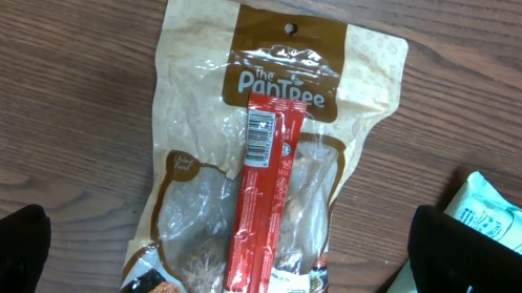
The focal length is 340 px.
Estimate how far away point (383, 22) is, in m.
0.22
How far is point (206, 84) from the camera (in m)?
0.20
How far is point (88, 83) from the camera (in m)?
0.23
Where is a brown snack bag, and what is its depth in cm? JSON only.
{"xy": [237, 49], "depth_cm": 20.2}
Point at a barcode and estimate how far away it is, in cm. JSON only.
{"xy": [261, 119], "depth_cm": 19.6}
